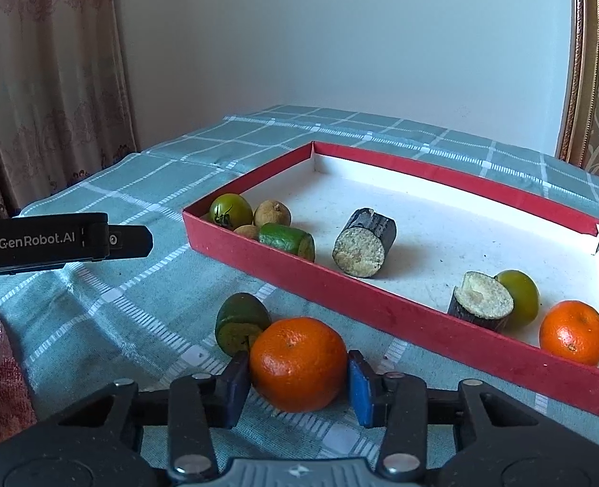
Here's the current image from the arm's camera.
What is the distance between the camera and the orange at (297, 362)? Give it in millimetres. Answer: 121 millimetres
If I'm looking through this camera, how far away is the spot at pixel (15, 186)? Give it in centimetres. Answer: 64.0 centimetres
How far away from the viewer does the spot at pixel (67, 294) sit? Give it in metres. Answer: 0.230 metres
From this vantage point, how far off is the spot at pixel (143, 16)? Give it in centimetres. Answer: 85.4 centimetres
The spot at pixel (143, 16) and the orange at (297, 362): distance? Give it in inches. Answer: 45.2 inches
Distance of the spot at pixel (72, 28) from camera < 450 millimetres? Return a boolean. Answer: False
